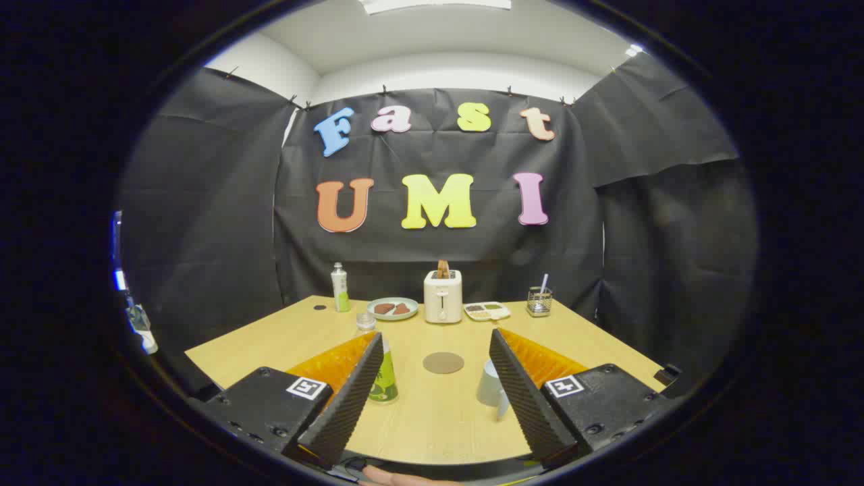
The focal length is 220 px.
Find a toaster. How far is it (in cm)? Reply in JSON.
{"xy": [443, 295], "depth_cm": 64.3}
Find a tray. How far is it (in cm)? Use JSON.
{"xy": [487, 311], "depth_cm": 72.5}
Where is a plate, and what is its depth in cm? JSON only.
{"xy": [393, 308], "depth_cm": 76.0}
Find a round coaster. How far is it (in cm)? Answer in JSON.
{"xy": [443, 362], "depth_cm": 41.1}
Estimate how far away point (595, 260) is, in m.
0.937
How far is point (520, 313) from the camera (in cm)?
71.5
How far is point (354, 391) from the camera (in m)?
0.078
